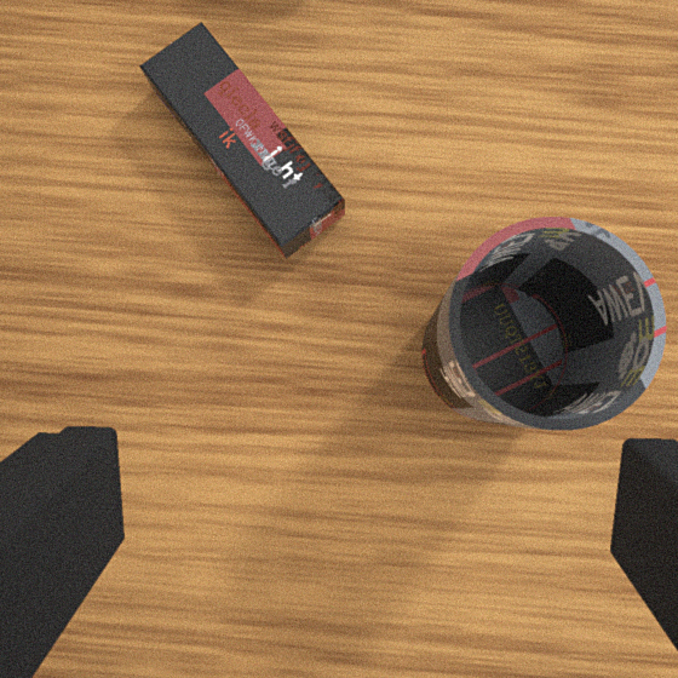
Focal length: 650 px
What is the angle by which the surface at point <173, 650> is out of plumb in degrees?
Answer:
90
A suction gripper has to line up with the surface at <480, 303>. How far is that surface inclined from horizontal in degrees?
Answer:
0
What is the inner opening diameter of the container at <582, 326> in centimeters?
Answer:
4.4
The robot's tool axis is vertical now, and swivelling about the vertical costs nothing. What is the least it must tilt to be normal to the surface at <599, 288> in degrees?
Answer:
89
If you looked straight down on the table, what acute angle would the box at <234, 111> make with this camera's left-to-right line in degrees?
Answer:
52
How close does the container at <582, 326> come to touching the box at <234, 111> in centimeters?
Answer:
4.4
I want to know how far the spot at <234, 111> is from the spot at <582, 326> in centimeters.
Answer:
12.6
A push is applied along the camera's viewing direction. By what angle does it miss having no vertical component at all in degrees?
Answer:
83
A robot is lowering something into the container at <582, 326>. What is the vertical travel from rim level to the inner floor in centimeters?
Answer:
5.9
